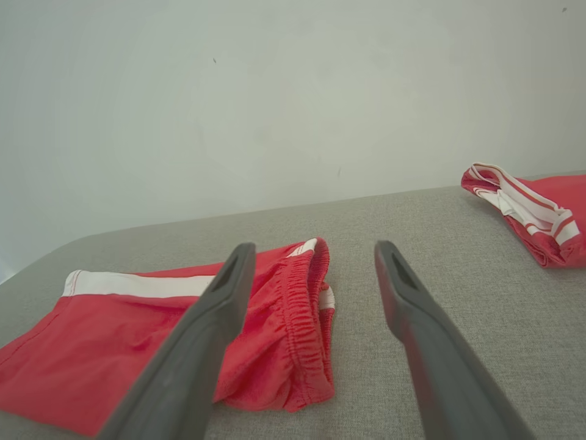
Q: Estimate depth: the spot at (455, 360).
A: 6.0 cm.
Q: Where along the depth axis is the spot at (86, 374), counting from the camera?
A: About 23.6 cm from the camera.
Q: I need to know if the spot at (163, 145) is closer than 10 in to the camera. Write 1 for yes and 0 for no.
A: 0
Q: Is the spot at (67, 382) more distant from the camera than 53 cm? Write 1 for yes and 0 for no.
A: 0
